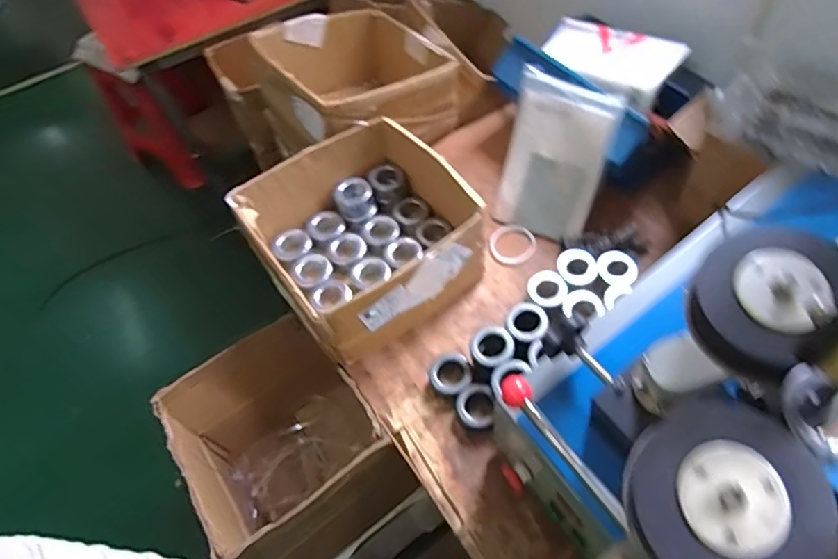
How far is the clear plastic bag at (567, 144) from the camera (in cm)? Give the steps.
Edges: (576, 85), (527, 229)
True size ≈ 28.3 cm
Apparent size = √((576 − 527)² + (229 − 85)²) = 152 px
Focal length ≈ 540 px
Depth = focal length × true size ÷ apparent size = 540 × 28.3 ÷ 152 = 100.5 cm
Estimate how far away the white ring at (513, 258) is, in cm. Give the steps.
Edges: (487, 244), (537, 244)
True size ≈ 9.5 cm
Apparent size = 537 − 487 = 50 px
Depth = focal length × true size ÷ apparent size = 540 × 9.5 ÷ 50 = 102.6 cm
